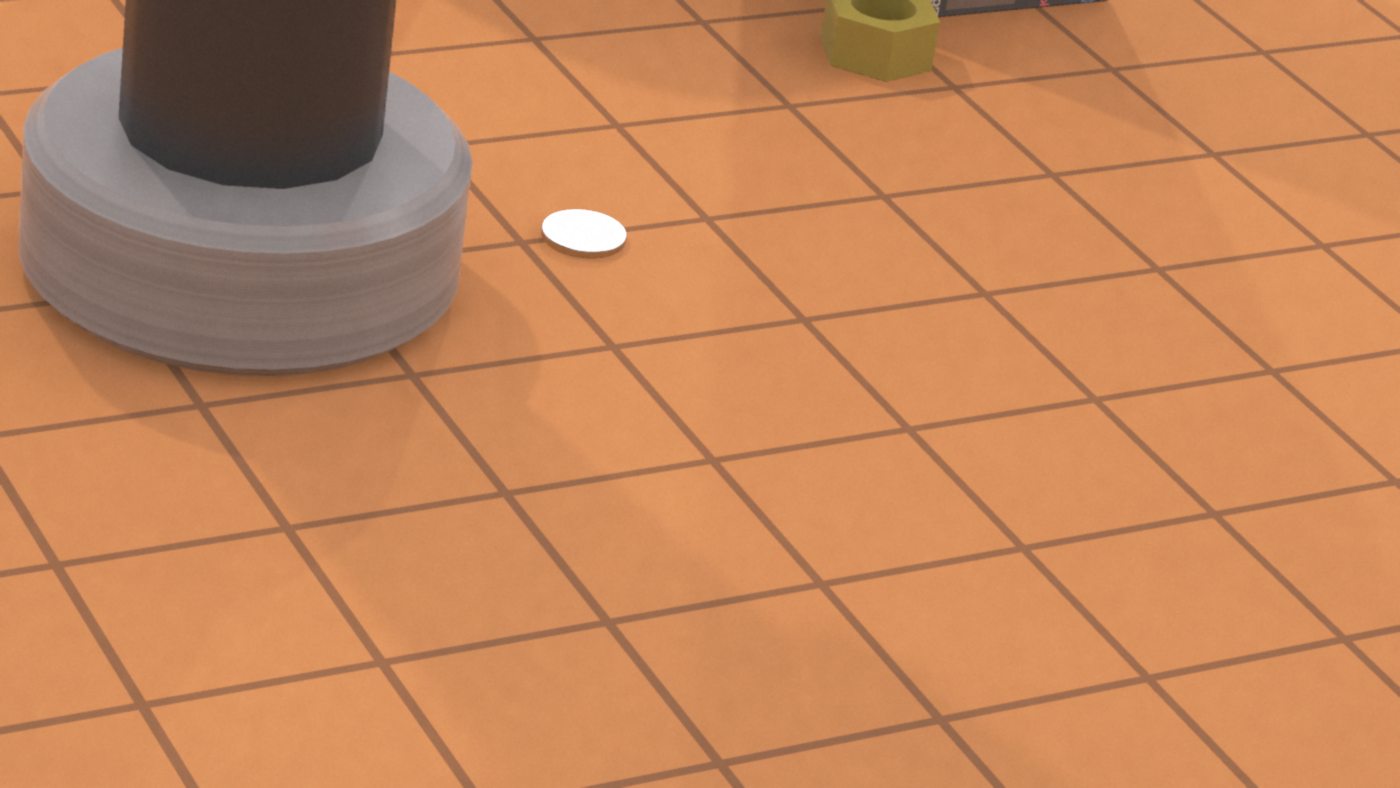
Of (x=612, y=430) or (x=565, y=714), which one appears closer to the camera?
(x=565, y=714)

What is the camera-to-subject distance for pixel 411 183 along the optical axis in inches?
31.35

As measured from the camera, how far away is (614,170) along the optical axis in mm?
889

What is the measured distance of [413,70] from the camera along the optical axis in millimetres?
920

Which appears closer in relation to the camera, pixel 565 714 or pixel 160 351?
pixel 565 714

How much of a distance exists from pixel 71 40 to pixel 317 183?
0.143 metres

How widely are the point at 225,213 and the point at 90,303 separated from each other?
0.117 feet

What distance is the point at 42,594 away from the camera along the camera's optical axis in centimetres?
71.4

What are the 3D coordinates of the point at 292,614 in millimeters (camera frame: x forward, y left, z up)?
(719, 76, -41)

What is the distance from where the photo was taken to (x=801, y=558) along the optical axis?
2.489 ft

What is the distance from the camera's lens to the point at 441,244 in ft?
2.624

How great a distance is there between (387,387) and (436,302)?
2.4cm

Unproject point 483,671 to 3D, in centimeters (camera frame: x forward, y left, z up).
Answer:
(71.2, 4.0, -5.1)

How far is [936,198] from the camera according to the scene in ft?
2.948

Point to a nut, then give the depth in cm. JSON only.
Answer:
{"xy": [880, 37], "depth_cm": 94.3}

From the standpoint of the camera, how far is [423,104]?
2.715 ft

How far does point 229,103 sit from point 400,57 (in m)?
0.153

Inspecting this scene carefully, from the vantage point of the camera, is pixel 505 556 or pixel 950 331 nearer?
pixel 505 556
